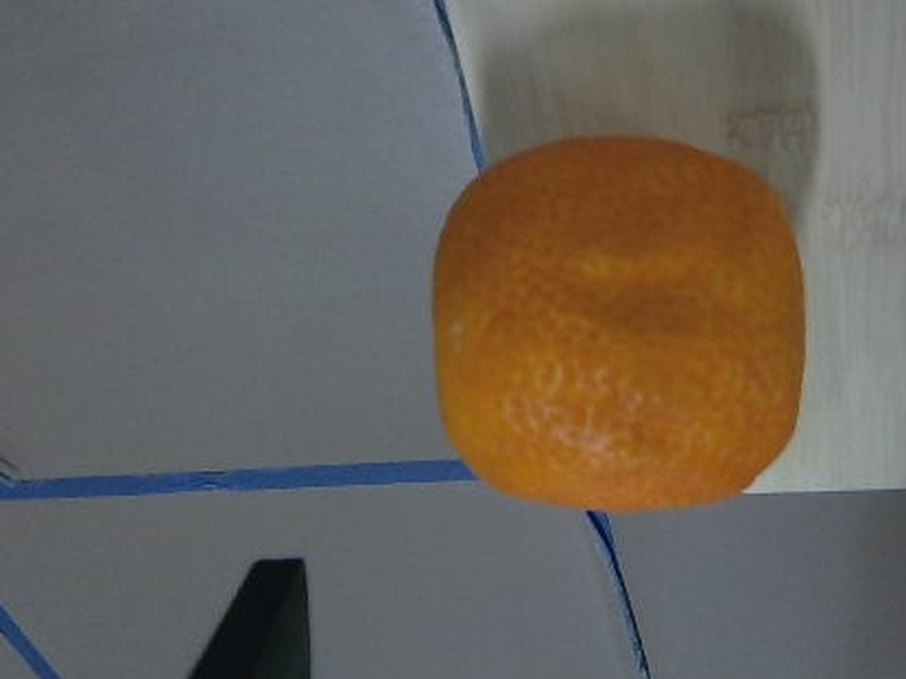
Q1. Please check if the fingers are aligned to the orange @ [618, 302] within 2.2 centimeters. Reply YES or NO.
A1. NO

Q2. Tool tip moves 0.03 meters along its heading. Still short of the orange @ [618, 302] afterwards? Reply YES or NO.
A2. NO

